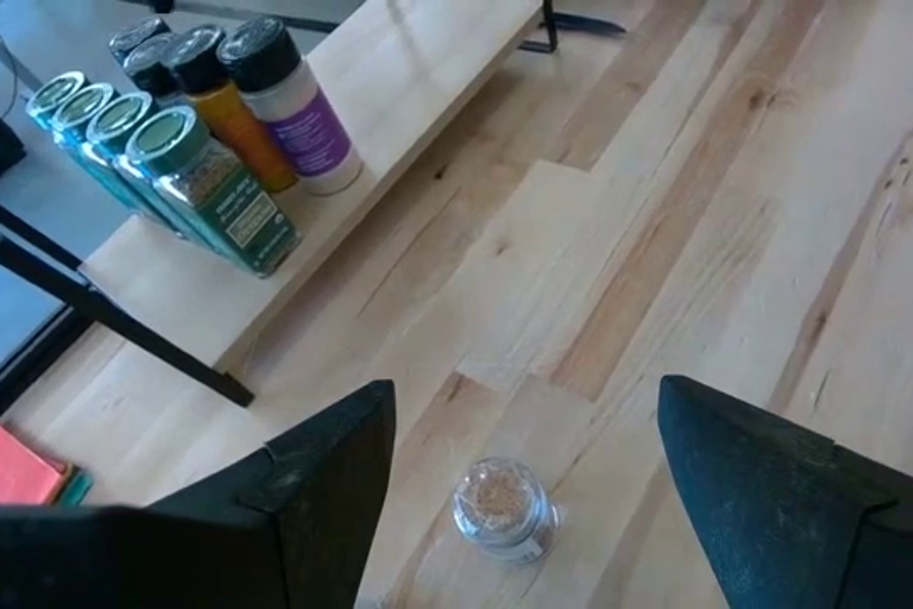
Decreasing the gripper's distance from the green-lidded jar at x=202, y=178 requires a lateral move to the left.
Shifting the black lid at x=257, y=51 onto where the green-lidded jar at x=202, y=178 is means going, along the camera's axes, 2.9 centimetres to the left, 7.5 centimetres down and 0.6 centimetres back.
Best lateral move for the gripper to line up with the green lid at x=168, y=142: left.
